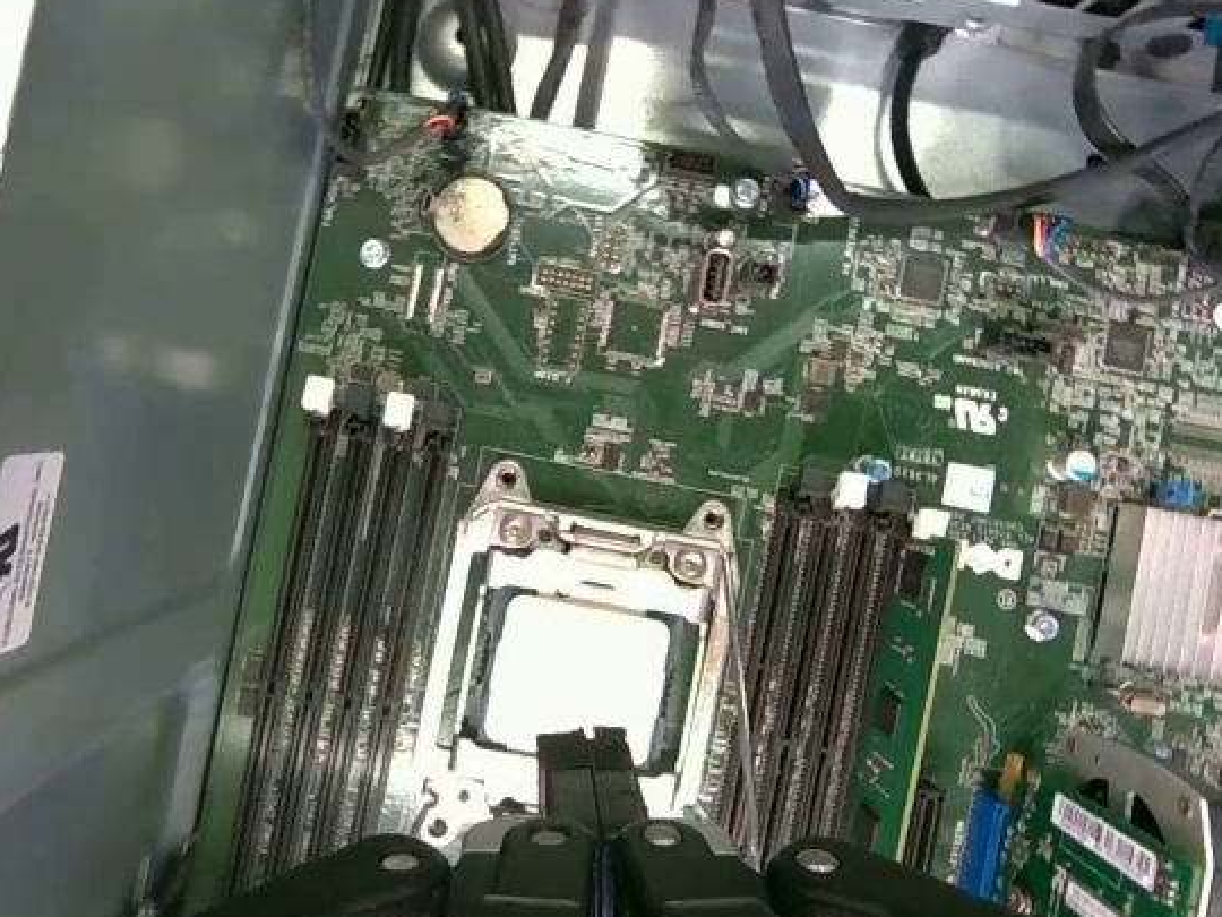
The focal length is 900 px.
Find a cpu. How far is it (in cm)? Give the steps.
Location: (575, 680)
Edge pixels: (491, 666), (662, 697)
Span in pixels = √((662 - 491)² + (697 - 666)²) = 174 px
Real span ≈ 4.5 cm
Distance from the camera = focal length × real span / span in pixels = 900 × 4.5 / 174 = 23.3 cm
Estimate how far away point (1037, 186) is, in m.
0.231
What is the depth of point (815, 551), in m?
0.233
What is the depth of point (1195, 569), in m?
0.231
